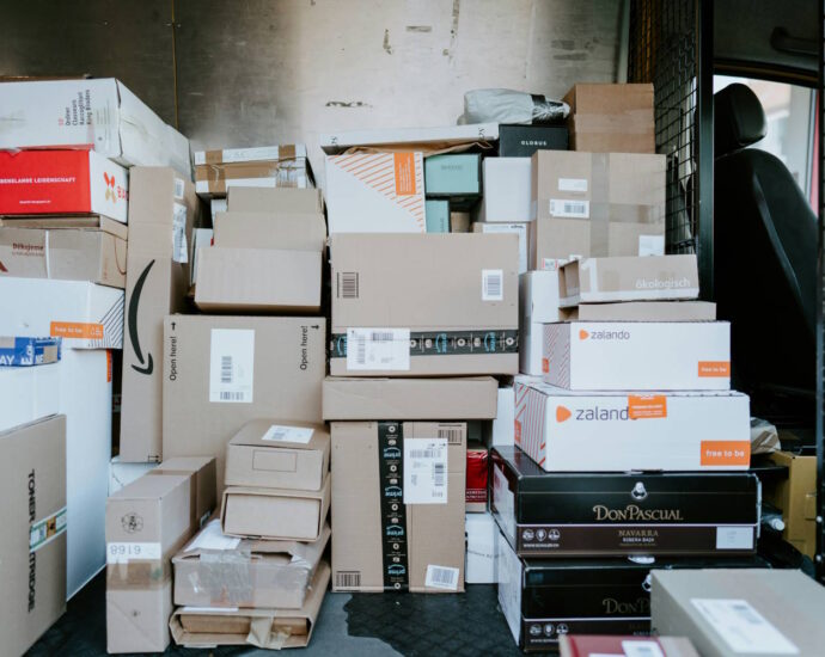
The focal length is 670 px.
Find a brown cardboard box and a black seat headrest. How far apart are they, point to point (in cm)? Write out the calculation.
Brown cardboard box: at (152, 300), depth ≈ 152.2 cm
Black seat headrest: at (737, 120), depth ≈ 160.4 cm
Difference across the image ≈ 143.0 cm
Depth difference = 160.4 - 152.2 = 8.2 cm
Distance = √(difference across the image² + depth difference²) = √(143.0² + 8.2²) = 143.2 cm
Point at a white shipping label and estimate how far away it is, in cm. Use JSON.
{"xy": [232, 366], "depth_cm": 142.1}
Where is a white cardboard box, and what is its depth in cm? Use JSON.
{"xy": [633, 430], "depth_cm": 120.8}
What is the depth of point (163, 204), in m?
1.540
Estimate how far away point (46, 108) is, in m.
1.472
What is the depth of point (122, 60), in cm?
192.2
